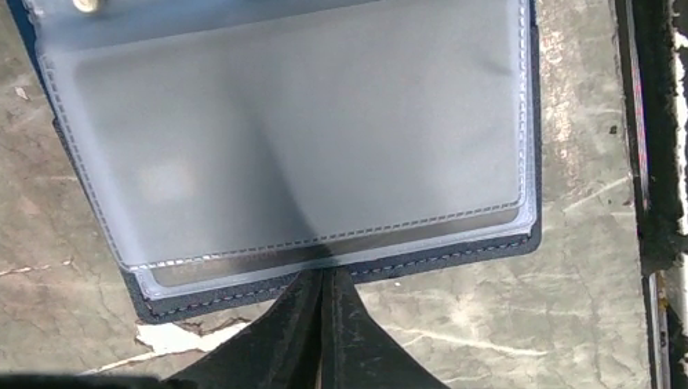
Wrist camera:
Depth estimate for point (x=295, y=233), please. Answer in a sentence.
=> Point (x=295, y=233) appears at a camera distance of 5.2 in.
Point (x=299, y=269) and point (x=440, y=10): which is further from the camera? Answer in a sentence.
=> Of point (x=299, y=269) and point (x=440, y=10), the more remote from the camera is point (x=299, y=269).
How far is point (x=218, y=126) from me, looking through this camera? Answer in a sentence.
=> Looking through the camera, point (x=218, y=126) is about 4.8 in away.
